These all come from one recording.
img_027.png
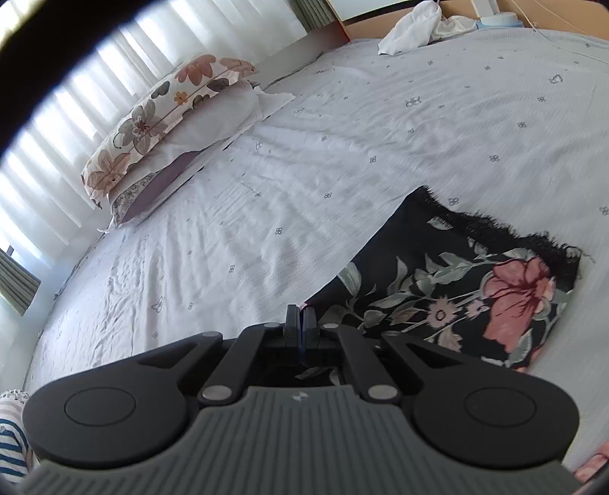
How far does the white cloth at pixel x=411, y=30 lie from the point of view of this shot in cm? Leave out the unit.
61.4
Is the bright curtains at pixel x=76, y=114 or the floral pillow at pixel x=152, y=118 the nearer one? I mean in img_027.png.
floral pillow
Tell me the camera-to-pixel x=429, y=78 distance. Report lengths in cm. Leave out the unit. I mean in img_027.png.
45.7
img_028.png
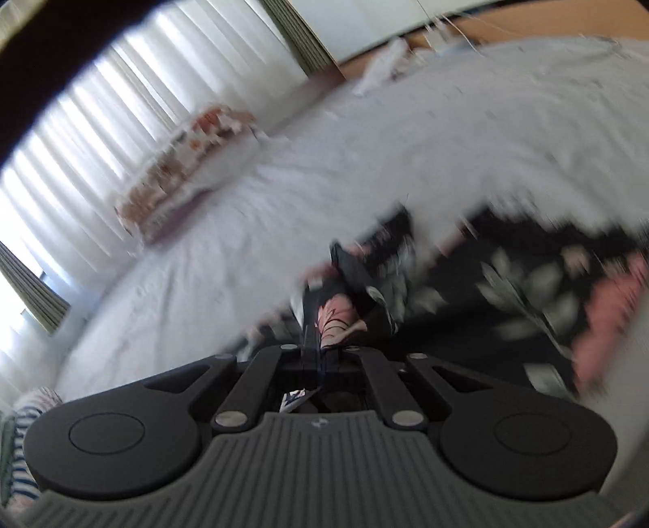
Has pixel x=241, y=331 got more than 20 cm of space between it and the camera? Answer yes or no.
yes
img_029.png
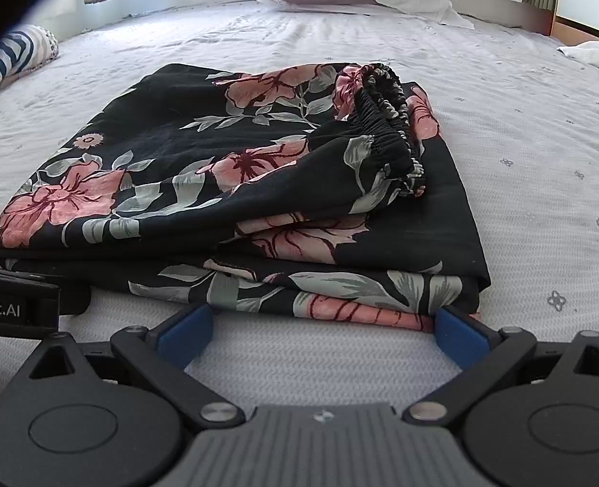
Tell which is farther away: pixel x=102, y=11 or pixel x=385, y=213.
pixel x=102, y=11
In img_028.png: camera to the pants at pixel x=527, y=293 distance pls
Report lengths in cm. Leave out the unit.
17.2
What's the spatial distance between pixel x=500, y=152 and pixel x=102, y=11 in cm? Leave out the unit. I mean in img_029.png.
202.3
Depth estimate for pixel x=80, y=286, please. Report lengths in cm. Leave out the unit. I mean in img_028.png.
136.9
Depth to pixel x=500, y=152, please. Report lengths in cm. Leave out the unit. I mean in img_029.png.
27.8
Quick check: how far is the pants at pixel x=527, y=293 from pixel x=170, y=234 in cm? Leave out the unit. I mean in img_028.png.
119.4
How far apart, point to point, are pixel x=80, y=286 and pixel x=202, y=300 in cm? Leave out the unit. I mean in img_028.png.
151.0
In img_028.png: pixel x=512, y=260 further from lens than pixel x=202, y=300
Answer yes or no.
no
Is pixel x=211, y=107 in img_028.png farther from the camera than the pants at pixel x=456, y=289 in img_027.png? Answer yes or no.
yes
